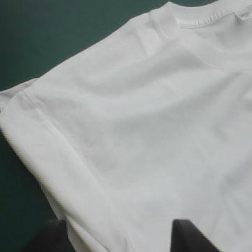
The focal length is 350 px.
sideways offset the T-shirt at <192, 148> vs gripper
right 7.3 cm
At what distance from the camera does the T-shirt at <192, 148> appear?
34.2 cm
